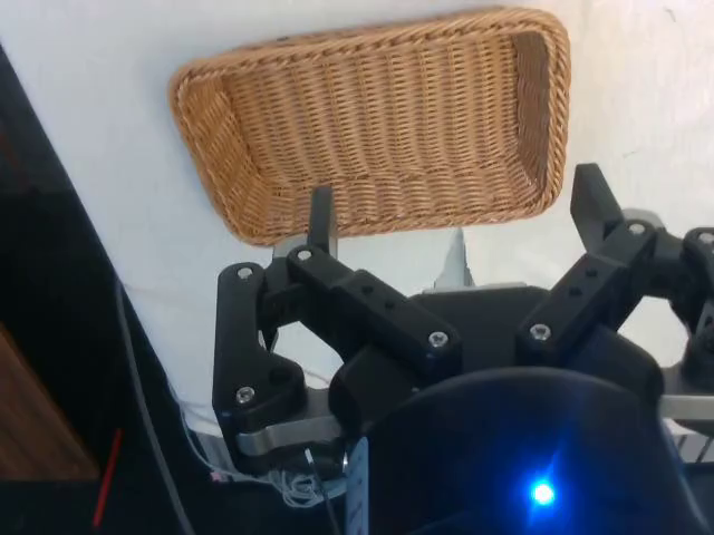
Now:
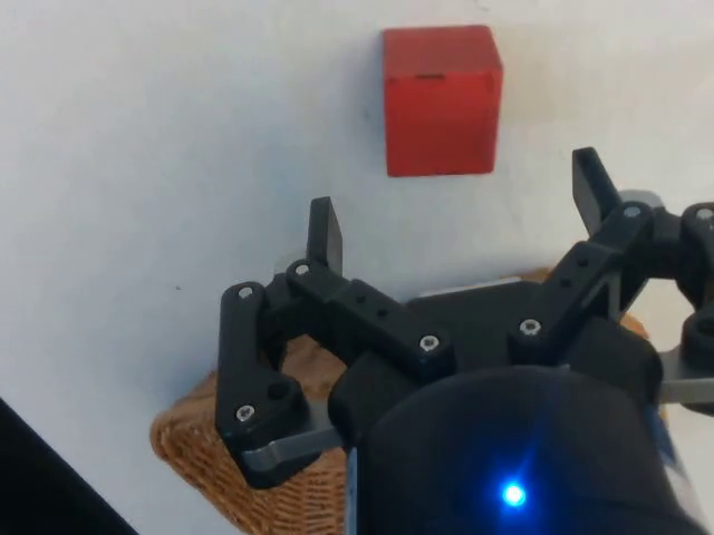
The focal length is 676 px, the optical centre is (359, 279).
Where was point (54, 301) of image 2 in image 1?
out of view
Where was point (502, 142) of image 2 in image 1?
out of view
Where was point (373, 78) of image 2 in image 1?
out of view
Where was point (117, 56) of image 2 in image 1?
out of view
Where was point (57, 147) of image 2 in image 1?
out of view
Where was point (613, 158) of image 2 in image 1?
out of view
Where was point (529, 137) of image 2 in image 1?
out of view
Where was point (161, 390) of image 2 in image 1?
[163, 83]
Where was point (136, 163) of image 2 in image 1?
out of view
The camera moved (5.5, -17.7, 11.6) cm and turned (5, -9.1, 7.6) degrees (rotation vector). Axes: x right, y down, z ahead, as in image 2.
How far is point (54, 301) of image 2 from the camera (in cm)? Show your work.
In image 1: out of view, so can't triangulate
Estimated depth ≈ 43.5 cm
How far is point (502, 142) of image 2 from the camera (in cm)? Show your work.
In image 1: out of view, so can't triangulate
Estimated depth ≈ 35.1 cm
